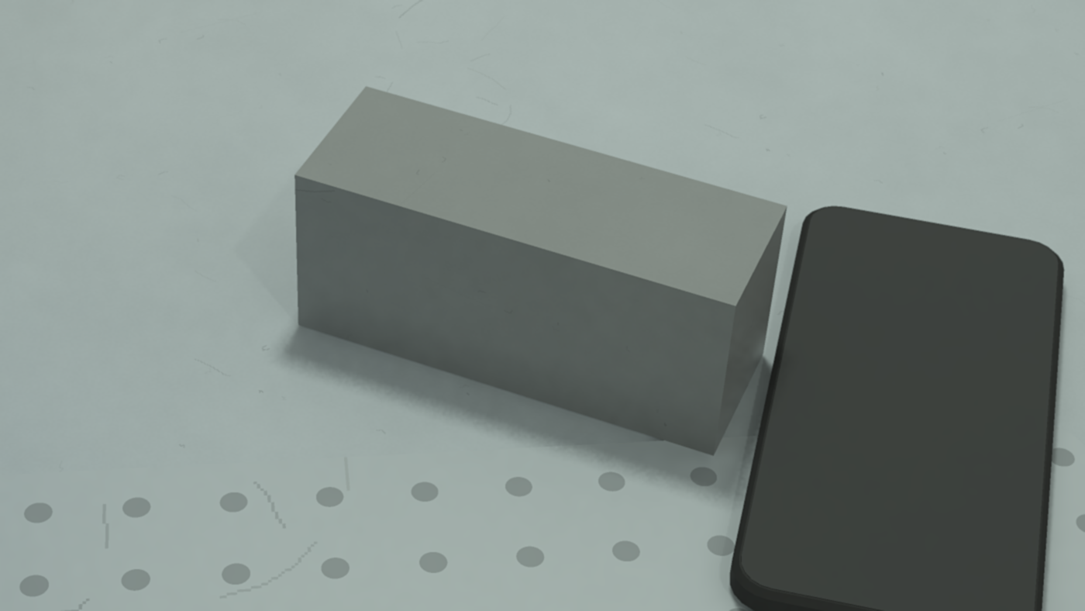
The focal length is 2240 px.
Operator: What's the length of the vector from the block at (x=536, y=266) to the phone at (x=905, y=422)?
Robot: About 0.099 m.
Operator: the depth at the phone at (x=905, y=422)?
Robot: About 0.545 m.
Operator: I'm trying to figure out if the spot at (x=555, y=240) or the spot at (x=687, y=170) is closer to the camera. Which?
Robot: The spot at (x=555, y=240).
